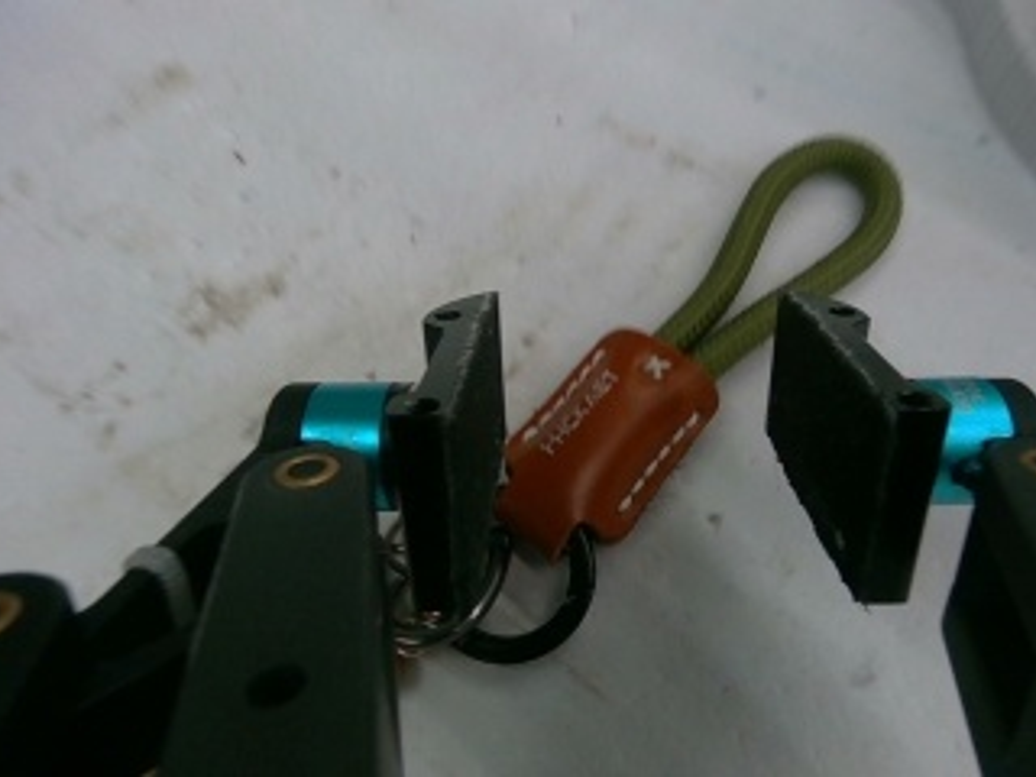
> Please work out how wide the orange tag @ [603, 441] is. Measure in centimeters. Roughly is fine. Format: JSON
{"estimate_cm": 2}
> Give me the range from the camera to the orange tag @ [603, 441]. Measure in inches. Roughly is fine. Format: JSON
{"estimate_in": 4}
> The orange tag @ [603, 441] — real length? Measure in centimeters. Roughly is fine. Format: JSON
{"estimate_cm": 4}
